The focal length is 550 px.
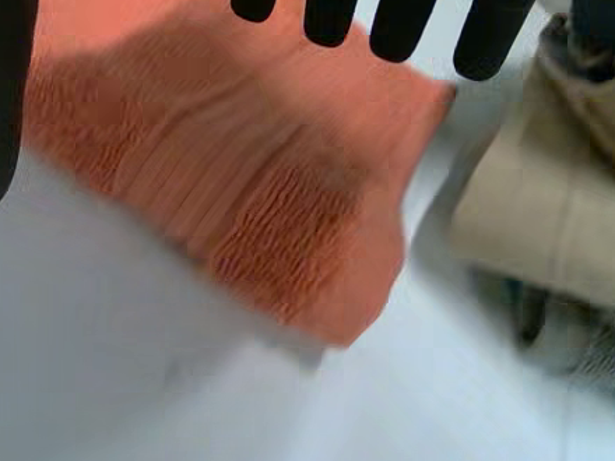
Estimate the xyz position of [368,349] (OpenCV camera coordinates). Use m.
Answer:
(0.020, 0.040, 0.191)

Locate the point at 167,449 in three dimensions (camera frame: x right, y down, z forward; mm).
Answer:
(-35, 54, 137)

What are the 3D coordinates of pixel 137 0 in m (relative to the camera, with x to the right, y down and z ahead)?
(-0.067, -0.092, 0.207)

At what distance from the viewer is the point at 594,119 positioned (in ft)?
0.65

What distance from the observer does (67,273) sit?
141mm

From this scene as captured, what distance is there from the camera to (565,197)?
0.20 metres

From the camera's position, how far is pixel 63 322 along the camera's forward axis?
0.14 meters

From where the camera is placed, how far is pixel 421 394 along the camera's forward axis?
7.71 inches

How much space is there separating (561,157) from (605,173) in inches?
0.61

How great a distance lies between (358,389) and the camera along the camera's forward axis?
0.594ft

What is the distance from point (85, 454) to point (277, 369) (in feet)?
0.20

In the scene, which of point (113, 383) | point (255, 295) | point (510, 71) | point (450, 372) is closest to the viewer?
point (113, 383)

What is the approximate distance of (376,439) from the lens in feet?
0.58

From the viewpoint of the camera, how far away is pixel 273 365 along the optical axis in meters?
0.17

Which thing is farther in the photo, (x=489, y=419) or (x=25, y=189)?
(x=489, y=419)

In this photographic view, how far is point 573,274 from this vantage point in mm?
187

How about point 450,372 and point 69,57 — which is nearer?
point 69,57

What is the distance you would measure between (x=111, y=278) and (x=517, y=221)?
13.4cm

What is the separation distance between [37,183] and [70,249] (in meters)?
0.02

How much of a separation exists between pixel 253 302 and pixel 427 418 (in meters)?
0.07

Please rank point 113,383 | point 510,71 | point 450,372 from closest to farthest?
point 113,383, point 450,372, point 510,71

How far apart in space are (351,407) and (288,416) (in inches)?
0.95
